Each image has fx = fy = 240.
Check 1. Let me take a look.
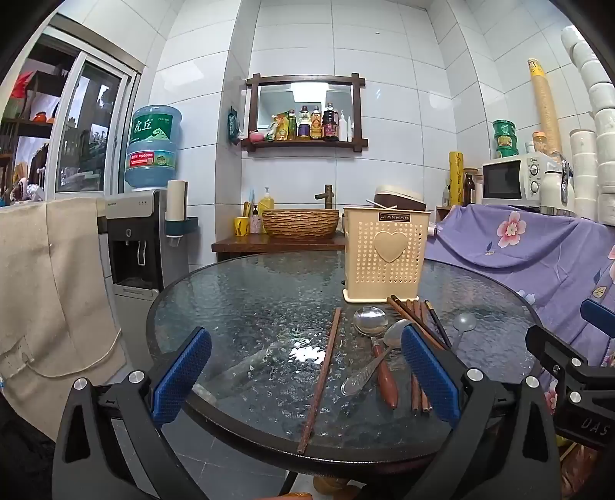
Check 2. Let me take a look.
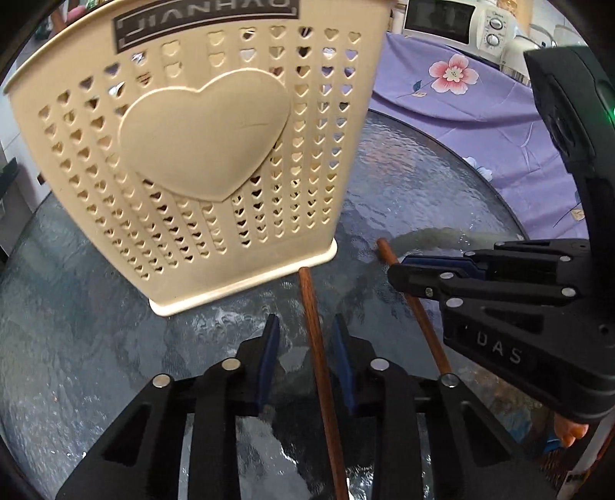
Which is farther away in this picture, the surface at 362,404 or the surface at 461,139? surface at 461,139
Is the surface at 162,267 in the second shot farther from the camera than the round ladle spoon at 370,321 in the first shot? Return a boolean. False
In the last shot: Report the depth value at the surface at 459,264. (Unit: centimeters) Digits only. 11.1
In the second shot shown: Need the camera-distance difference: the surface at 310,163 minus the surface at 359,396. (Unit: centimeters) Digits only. 2.6
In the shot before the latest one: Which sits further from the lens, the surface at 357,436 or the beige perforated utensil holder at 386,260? beige perforated utensil holder at 386,260
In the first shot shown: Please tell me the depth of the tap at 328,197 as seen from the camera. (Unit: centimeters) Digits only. 133.5
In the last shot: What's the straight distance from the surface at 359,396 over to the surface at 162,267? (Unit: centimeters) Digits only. 10.3
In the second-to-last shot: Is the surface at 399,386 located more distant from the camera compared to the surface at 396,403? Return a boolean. True
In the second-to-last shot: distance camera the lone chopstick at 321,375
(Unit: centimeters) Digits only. 20.3
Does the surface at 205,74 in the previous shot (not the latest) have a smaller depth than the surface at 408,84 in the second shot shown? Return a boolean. False
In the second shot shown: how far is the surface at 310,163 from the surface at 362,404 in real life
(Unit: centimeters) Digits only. 9.1
